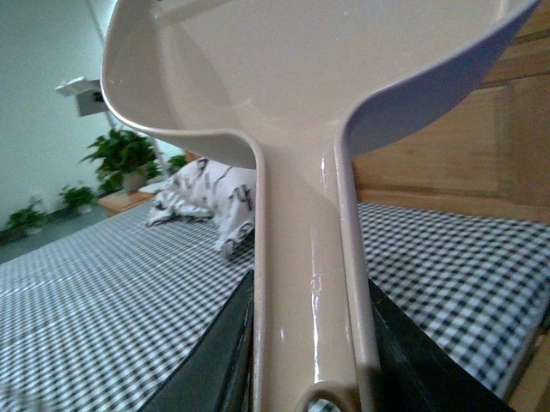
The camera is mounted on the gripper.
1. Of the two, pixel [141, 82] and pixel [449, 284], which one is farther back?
pixel [449, 284]
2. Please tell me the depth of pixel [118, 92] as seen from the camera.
about 0.190 meters
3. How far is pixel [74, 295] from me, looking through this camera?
about 0.825 meters
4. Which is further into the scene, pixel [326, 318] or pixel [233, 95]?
pixel [233, 95]
